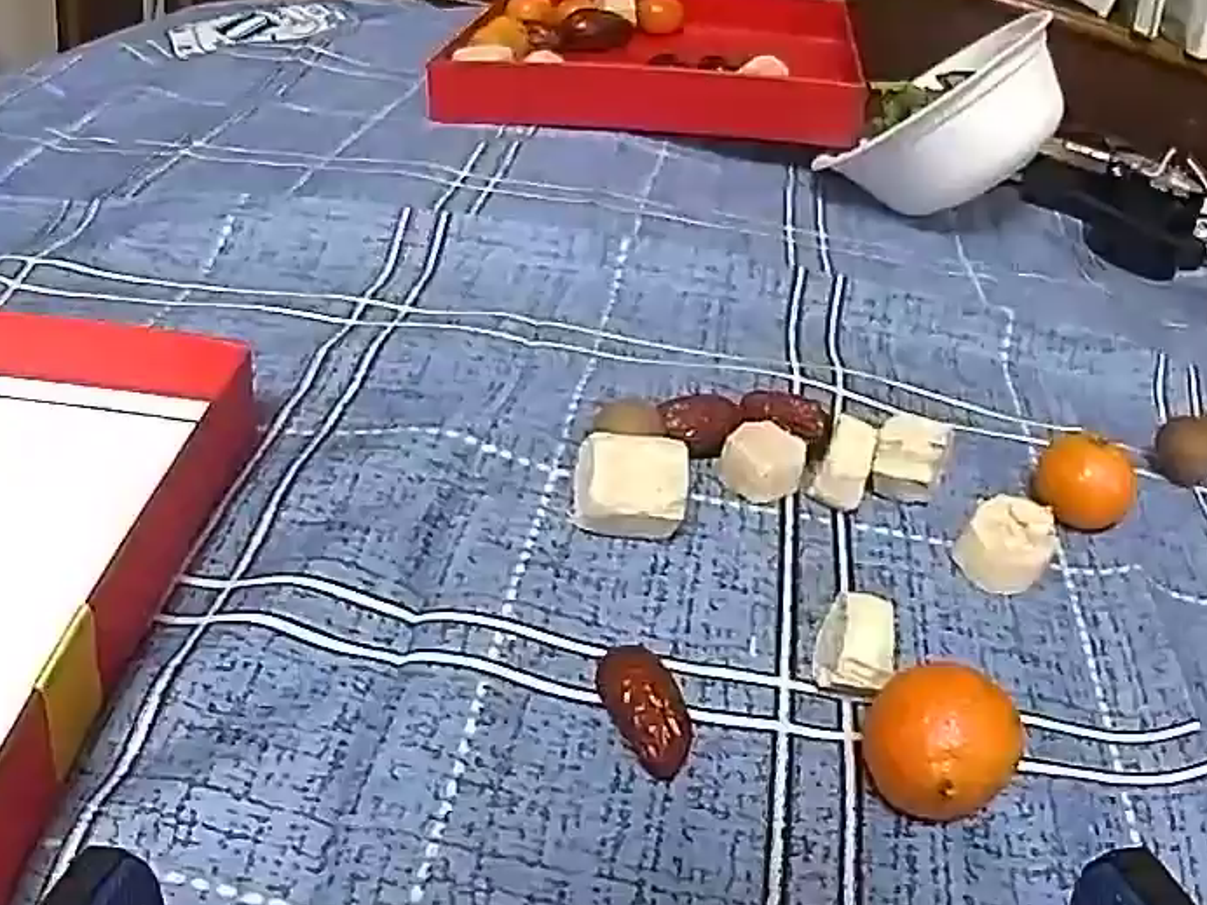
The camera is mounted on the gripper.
Prompt: If someone at the camera is told to take the leftmost of the two, which do they pick, the orange at [937, 728] or the wrinkled dark-brown date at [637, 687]?
Response: the wrinkled dark-brown date

Prompt: An instruction says 'move ___ from the orange at [937, 728] to reach the wrinkled dark-brown date' in the camera's view. Which word would make it wrong, right or left?
Response: right

